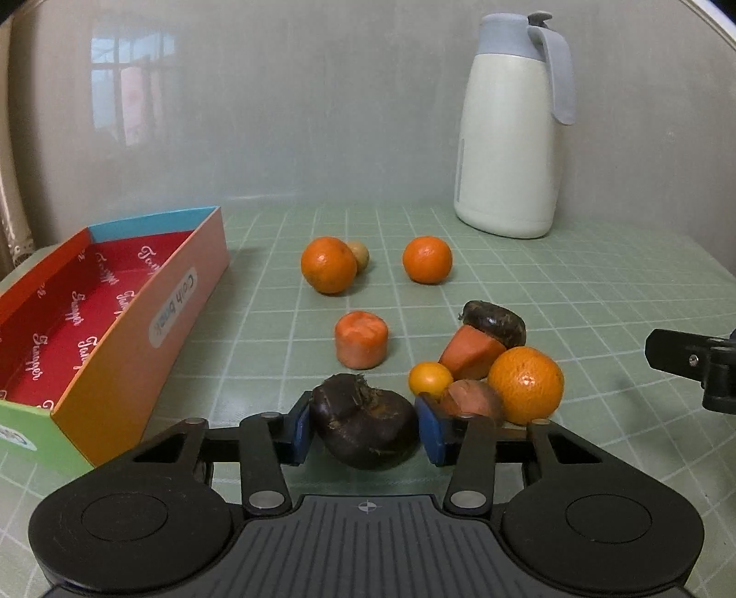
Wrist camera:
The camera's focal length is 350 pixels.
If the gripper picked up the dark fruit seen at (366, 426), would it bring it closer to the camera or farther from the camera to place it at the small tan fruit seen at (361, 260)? Farther.
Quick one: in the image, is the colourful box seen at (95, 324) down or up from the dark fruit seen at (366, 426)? Up.
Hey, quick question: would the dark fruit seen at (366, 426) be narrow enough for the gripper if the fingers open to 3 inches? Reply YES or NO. YES.
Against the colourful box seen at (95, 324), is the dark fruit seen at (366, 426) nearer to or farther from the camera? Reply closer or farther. Closer.
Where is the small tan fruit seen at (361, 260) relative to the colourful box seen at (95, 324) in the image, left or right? Right.
